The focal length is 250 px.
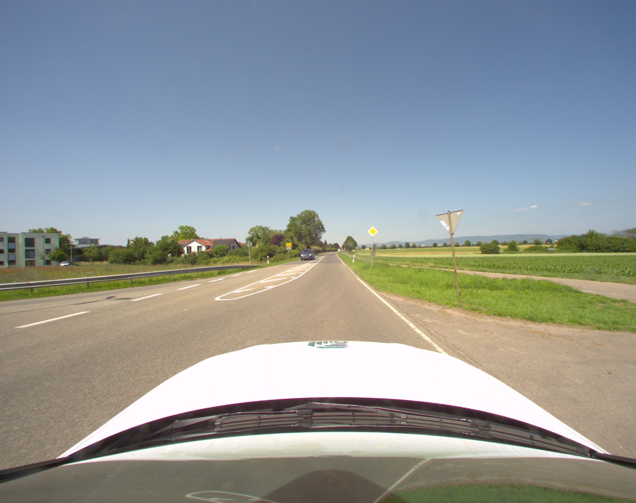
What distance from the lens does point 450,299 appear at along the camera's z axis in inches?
280

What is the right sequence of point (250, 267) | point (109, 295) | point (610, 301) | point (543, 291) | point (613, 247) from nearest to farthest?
point (610, 301)
point (543, 291)
point (109, 295)
point (250, 267)
point (613, 247)

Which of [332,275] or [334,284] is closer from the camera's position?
[334,284]

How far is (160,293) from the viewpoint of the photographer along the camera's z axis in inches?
424

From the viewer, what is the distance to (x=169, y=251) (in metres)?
60.9

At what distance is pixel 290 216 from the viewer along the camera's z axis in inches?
3136

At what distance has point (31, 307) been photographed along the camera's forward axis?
8.85 m

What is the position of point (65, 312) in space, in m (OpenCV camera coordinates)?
(-7.59, 1.80, 7.63)

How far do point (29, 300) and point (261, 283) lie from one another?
32.2 feet

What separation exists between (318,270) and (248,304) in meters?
11.6

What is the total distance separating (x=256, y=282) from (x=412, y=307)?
27.8 feet

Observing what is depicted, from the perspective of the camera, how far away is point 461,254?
6905 centimetres

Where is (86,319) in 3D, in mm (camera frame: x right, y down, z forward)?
(-5965, 1725, 6524)

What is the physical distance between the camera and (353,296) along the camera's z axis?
26.0 feet

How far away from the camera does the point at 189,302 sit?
8181 millimetres

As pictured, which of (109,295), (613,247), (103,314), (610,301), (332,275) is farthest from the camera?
(613,247)

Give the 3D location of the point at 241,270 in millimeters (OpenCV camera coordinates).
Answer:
(-6685, 1617, 21790)

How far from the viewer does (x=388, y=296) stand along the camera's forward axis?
7.89 meters

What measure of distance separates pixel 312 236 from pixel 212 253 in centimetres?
3004

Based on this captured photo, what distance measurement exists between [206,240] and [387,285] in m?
74.0

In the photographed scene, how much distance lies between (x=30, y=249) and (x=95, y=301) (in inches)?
3337

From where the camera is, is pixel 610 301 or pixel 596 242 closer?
pixel 610 301

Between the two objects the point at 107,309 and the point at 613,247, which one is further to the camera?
the point at 613,247
